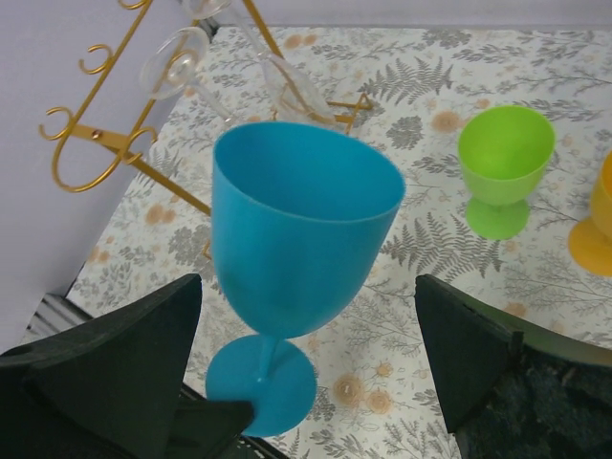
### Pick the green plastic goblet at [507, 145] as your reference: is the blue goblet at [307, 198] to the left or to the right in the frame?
left

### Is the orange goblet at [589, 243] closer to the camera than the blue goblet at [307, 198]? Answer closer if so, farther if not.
farther

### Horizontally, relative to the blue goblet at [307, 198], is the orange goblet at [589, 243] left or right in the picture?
right

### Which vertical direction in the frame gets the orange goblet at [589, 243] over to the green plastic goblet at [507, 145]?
up

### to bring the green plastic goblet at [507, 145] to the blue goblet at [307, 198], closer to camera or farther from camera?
closer

